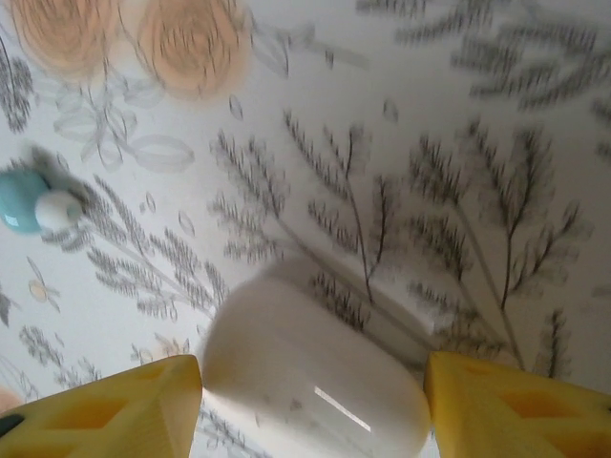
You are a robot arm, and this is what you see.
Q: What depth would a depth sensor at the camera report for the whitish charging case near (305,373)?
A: I'd say 8.9 centimeters.
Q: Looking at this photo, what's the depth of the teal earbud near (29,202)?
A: Roughly 11.2 centimeters from the viewpoint.
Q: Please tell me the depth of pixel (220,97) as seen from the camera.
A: That's 9.2 centimeters.
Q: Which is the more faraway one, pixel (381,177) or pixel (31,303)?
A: I think pixel (31,303).
